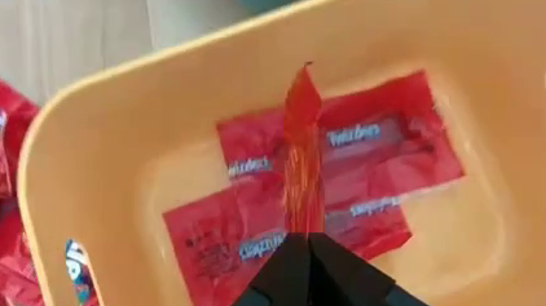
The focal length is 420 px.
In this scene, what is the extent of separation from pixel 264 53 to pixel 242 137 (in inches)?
2.31

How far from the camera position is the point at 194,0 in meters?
0.24

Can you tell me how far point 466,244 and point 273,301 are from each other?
0.550ft

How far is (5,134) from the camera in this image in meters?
0.22

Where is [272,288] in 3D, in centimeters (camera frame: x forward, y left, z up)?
(7.3, 0.0, -2.4)

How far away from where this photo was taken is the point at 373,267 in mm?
85

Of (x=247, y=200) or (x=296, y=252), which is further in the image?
(x=247, y=200)

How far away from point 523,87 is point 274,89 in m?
0.11

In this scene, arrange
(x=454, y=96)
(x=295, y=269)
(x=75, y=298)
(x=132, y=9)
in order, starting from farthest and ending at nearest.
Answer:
(x=132, y=9) → (x=454, y=96) → (x=75, y=298) → (x=295, y=269)

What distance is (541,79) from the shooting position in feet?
0.58

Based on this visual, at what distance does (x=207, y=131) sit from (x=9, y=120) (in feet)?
0.36

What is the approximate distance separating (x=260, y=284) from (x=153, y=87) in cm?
10.2

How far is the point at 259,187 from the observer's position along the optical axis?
20.7cm

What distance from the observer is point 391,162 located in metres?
0.21

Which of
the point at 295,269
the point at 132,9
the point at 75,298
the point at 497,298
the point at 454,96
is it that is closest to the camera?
the point at 295,269

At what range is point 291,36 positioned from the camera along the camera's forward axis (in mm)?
160

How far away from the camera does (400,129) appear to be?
0.695 ft

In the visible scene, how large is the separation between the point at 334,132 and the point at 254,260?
7.4cm

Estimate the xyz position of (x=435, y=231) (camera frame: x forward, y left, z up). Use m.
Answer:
(0.207, -0.080, -0.039)

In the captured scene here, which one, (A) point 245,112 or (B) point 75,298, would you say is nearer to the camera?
(B) point 75,298

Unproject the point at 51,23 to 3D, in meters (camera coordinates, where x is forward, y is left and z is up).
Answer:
(0.239, 0.126, 0.073)

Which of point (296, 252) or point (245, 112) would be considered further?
point (245, 112)

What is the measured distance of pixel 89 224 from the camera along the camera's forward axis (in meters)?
0.16
